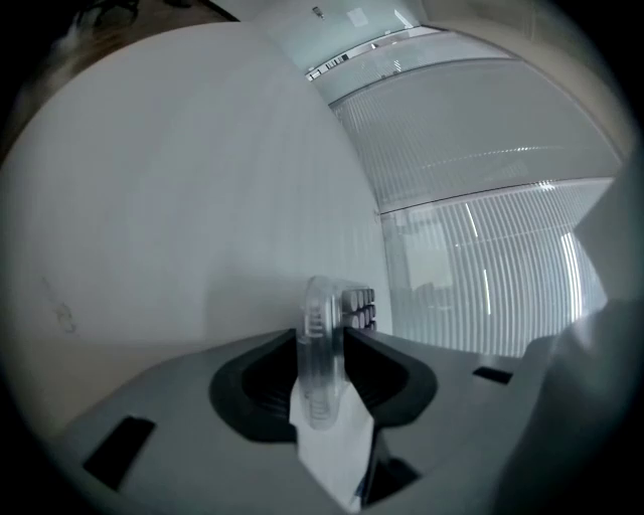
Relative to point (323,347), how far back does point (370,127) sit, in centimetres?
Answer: 53.4
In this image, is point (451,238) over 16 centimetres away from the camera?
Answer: Yes.
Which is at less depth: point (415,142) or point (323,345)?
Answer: point (323,345)
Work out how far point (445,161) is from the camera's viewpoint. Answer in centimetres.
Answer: 40.9
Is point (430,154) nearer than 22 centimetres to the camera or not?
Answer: No.
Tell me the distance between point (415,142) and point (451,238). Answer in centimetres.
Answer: 43.3
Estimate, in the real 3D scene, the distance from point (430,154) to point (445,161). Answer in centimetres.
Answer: 6.7
